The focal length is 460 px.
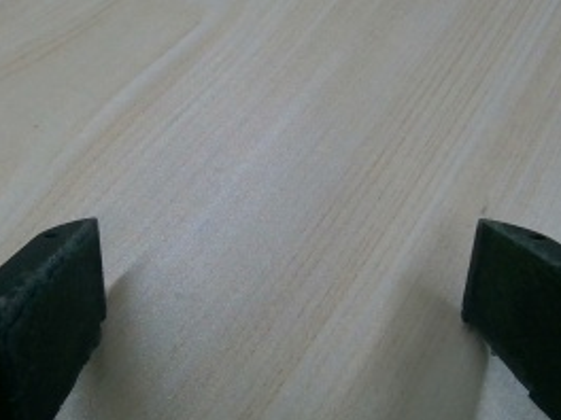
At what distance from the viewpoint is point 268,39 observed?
5.71 inches

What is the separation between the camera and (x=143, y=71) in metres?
0.135

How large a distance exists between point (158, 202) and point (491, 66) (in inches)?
4.24

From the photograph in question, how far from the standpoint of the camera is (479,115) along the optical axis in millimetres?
135

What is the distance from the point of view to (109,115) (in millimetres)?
126

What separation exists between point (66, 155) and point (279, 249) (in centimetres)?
6.2

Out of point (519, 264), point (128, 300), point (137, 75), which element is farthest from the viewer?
point (137, 75)

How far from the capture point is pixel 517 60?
0.483 ft

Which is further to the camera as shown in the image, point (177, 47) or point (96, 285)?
point (177, 47)

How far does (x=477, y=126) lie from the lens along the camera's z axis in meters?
0.133

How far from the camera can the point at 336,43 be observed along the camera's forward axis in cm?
14.6

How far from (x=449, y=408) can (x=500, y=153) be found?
6.9cm

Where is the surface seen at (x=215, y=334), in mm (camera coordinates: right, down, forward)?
(-14, 27, 99)

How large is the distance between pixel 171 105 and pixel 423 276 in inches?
3.20

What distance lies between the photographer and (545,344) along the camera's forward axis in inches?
2.94

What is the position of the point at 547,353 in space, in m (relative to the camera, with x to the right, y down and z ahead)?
(0.041, 0.022, 0.074)

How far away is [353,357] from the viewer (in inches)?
3.91

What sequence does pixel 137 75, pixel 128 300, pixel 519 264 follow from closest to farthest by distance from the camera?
pixel 519 264, pixel 128 300, pixel 137 75

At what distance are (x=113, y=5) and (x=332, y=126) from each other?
84 mm

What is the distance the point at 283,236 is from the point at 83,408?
0.188ft

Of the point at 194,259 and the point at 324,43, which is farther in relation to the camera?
the point at 324,43

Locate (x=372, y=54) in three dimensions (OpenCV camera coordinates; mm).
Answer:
(28, -48, 145)

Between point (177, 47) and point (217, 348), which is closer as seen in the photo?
point (217, 348)
